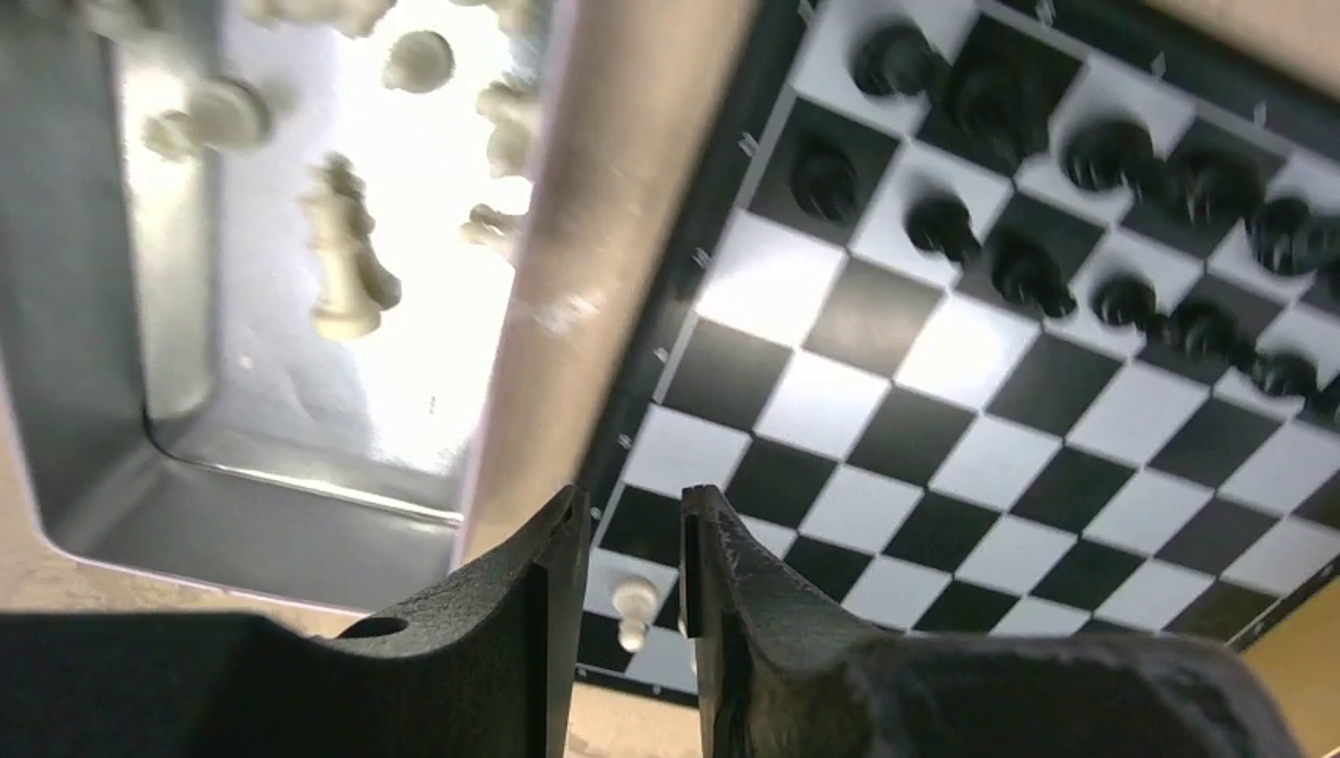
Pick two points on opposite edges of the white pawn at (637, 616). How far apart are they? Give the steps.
Physical size: about 2.4 cm
Endpoints: (631, 577), (642, 644)
Size in the image = sqrt((642 - 631)^2 + (644 - 577)^2) = 68 px
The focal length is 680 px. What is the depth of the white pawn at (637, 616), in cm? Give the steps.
Distance from the camera = focal length * physical size / size in the image = 680 * 2.4 / 68 = 24.0 cm
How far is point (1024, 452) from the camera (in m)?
0.22
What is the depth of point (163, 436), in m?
0.23
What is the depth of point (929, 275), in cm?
18.5
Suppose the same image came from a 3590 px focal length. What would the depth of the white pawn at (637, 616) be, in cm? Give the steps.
Distance from the camera = focal length * physical size / size in the image = 3590 * 2.4 / 68 = 126.7 cm
